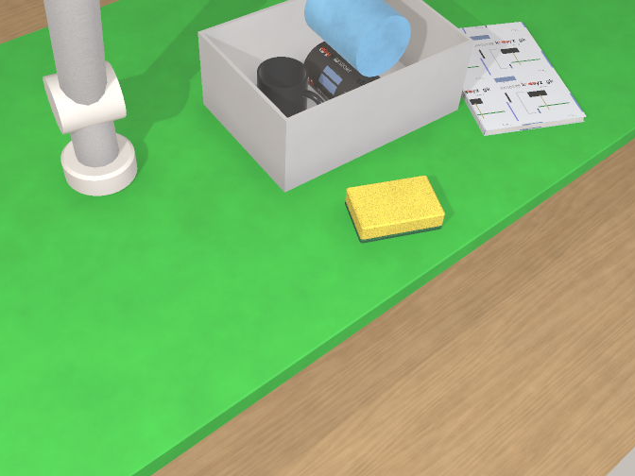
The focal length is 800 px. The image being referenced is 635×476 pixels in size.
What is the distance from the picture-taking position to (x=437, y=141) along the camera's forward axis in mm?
1102

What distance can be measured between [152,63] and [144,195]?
261mm

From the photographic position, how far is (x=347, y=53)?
3.385 ft

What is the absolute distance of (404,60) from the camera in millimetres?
1194

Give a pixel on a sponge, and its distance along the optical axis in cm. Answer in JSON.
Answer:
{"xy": [394, 209], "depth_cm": 97.7}

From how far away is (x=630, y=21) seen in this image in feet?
4.311

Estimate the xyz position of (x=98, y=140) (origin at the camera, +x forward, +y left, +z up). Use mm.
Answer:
(958, 257, 115)

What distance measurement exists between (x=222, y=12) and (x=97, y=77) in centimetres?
43.6

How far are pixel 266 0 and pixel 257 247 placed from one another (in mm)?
512

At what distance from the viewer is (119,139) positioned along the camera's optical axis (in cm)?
102.2

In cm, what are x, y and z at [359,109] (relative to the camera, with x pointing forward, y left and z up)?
(100.2, -5.3, 16.1)

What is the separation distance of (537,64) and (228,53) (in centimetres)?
47.1

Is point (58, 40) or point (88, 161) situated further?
point (88, 161)

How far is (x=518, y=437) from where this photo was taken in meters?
1.569

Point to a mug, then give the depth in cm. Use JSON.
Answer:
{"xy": [361, 32], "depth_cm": 100.4}

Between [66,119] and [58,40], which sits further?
[66,119]

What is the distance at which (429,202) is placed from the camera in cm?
98.7

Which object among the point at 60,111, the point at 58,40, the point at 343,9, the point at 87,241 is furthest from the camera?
the point at 343,9

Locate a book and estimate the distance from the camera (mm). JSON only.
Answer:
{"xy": [514, 82], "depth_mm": 1176}

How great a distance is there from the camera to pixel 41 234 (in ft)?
3.159
